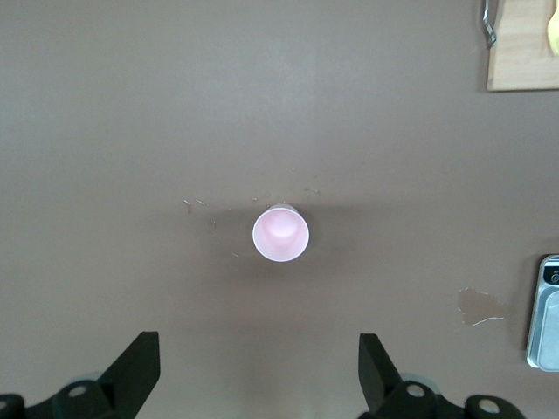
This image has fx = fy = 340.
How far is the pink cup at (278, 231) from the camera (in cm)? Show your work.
True size ≈ 8.6 cm
Edge pixels: (261, 214), (300, 253)
Apparent size = √((300 − 261)² + (253 − 214)²) = 55 px
Depth = focal length × true size / apparent size = 340 × 8.6 / 55 = 53.2 cm
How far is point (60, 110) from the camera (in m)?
0.506
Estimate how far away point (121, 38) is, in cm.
48.3
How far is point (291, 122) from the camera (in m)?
0.507
